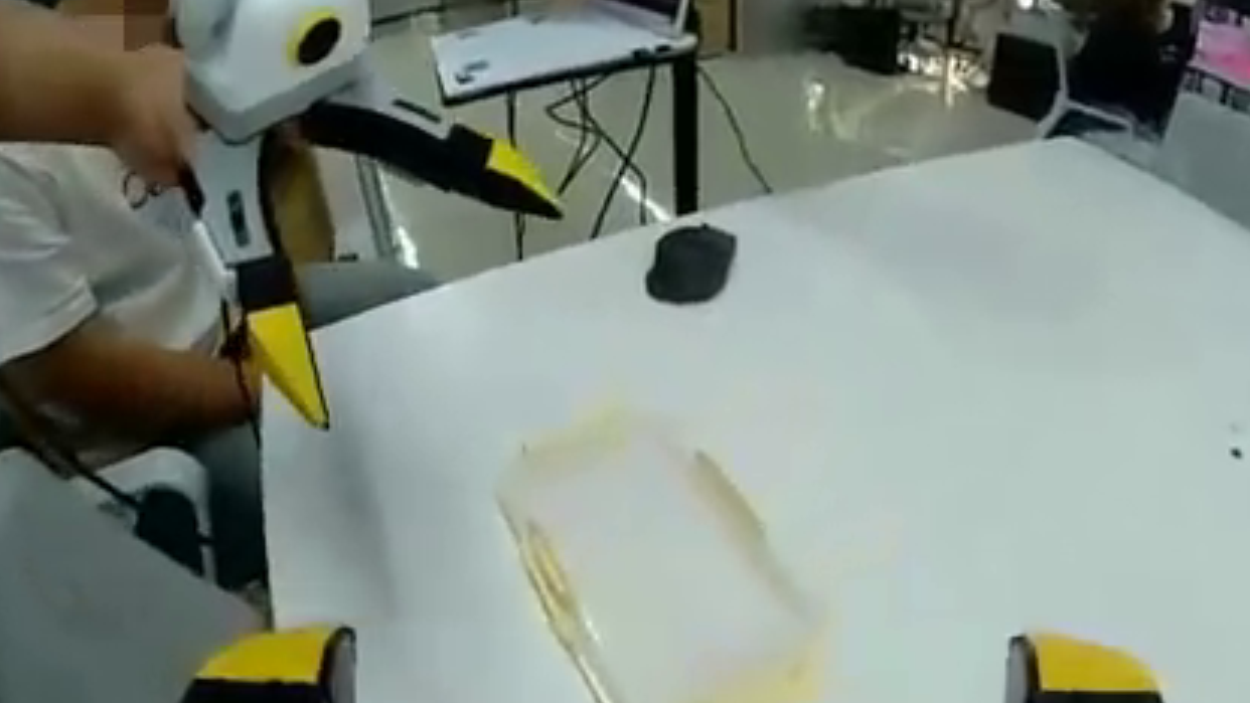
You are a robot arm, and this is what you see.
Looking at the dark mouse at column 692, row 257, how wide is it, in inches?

To fit around the dark mouse at column 692, row 257, the fingers should spread 2.5 inches.

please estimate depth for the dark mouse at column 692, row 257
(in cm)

The dark mouse at column 692, row 257 appears at a camera distance of 49.4 centimeters.

